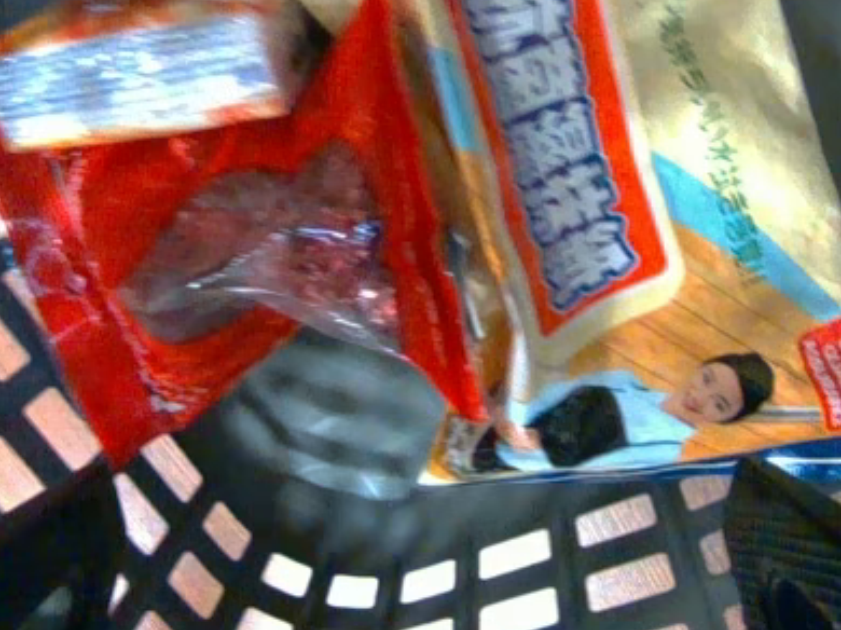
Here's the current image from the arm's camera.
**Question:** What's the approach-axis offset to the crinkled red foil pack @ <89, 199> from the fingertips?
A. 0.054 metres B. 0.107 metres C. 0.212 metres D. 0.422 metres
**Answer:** B

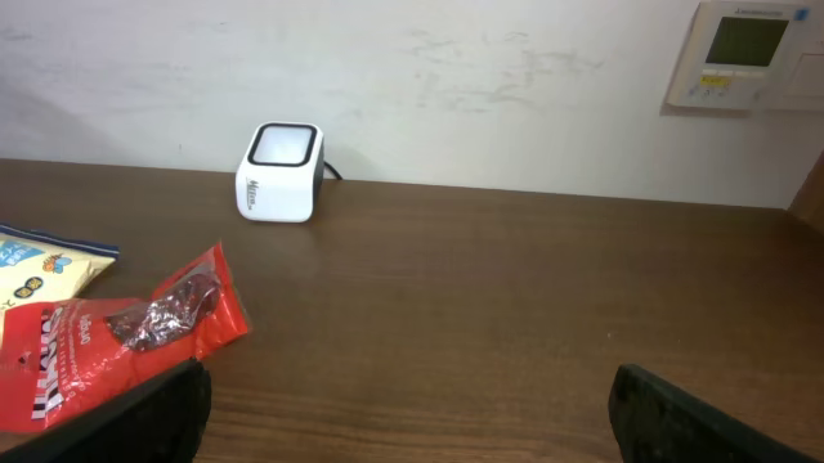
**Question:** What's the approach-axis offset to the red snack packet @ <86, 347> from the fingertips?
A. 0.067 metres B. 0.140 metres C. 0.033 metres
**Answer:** B

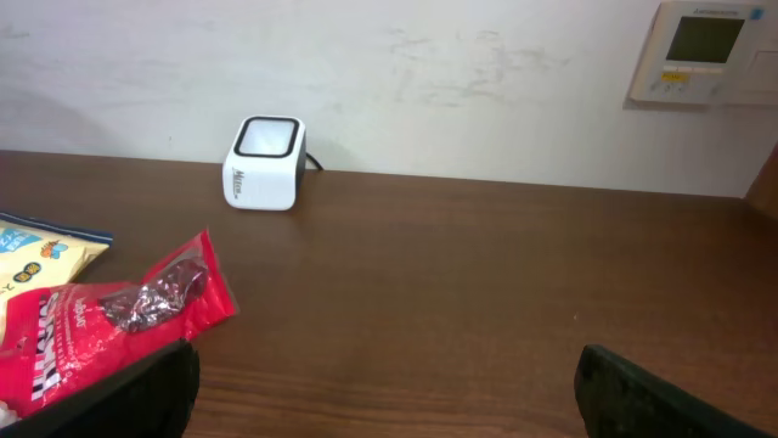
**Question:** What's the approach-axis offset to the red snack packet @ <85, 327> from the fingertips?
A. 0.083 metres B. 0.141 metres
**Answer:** B

